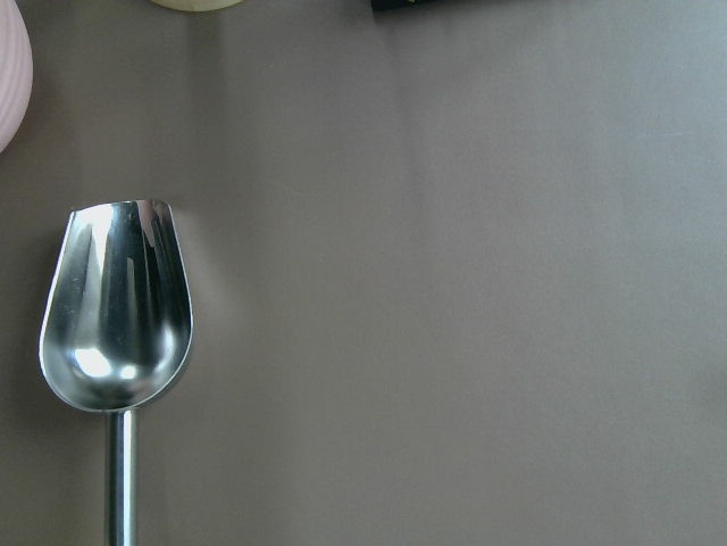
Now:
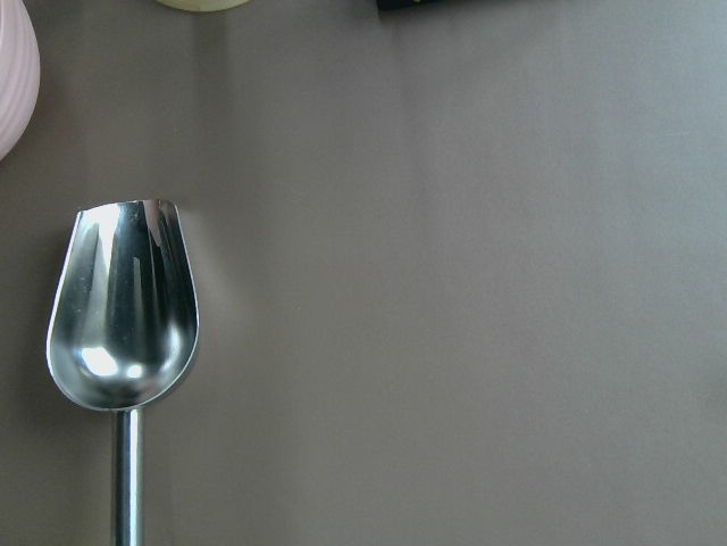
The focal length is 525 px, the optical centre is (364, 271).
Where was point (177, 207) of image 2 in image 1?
[171, 207]
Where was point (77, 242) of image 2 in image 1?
[70, 243]
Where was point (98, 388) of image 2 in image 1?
[91, 389]
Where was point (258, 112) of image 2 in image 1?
[252, 111]
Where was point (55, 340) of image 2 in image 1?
[47, 341]
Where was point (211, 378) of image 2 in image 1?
[206, 379]
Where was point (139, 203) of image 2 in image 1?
[132, 203]
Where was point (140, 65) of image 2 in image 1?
[133, 65]
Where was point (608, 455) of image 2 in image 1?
[603, 455]
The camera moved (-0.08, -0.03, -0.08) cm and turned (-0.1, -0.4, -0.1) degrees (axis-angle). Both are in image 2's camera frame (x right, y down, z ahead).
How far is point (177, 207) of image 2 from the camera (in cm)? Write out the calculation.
Match in image 1: (171, 207)
Lens distortion: small
With the camera's turn undone = (171, 207) rotated by (0.1, 0.4, 0.1) degrees = (175, 206)
Disparity in x = 175 - 177 = -2 px, too small to triangulate
Depth by eye ~ 38.5 cm
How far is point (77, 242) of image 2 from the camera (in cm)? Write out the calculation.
Match in image 1: (70, 243)
Lens distortion: small
With the camera's turn undone = (70, 243) rotated by (0.1, 0.4, 0.1) degrees = (75, 242)
Disparity in x = 75 - 77 = -2 px, too small to triangulate
Depth by eye ~ 36.1 cm
